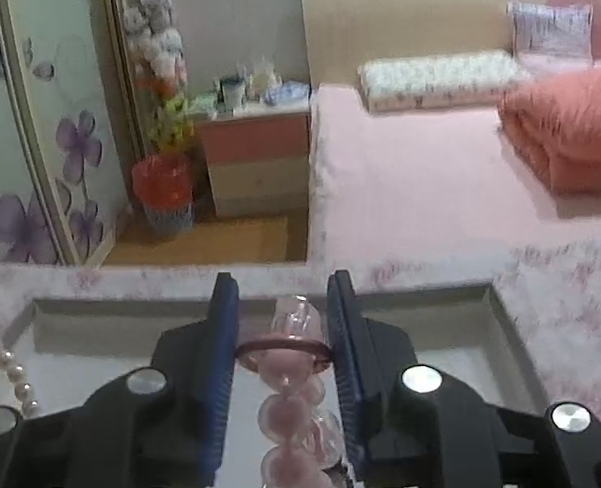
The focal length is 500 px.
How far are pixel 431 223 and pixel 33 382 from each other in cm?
91.5

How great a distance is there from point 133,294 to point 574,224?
0.94 m

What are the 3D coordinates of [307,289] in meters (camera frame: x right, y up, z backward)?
(0.006, -0.035, -0.379)

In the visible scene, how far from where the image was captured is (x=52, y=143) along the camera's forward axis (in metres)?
1.58

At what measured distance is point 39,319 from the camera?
33.6 centimetres

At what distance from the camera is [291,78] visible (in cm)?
217.8

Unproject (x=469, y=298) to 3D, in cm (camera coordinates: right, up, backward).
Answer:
(10.9, -3.7, -31.1)

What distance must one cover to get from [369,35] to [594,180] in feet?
4.23

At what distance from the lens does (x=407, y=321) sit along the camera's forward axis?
0.32 m

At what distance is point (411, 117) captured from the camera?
1.67 meters

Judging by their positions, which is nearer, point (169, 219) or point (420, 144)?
point (420, 144)

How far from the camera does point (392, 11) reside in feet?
6.39

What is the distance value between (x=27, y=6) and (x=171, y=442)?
5.856 ft

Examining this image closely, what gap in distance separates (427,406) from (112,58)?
2.33 m

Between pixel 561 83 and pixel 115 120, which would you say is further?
pixel 115 120

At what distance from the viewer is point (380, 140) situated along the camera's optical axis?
4.968ft

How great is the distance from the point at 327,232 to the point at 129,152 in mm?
1504

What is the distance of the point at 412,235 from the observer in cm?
104.2

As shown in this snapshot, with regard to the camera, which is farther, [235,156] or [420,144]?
[235,156]

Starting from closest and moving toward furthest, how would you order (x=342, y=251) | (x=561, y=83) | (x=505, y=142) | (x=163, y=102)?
(x=342, y=251)
(x=561, y=83)
(x=505, y=142)
(x=163, y=102)

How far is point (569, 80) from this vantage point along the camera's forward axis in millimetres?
1154

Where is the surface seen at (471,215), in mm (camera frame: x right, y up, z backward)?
(385, 56, -1074)

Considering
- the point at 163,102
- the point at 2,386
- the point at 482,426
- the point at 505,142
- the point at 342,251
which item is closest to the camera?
the point at 482,426
